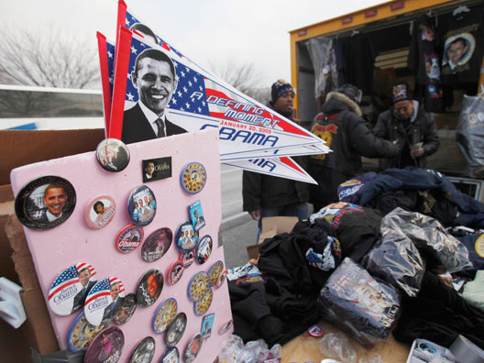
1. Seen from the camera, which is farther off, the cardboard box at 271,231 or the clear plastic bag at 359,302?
That would be the cardboard box.
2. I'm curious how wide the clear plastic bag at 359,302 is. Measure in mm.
261 millimetres or so.
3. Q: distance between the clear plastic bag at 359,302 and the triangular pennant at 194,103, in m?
I get 0.808 metres.
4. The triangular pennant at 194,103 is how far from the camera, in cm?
The triangular pennant at 194,103 sits about 93.6 centimetres away.
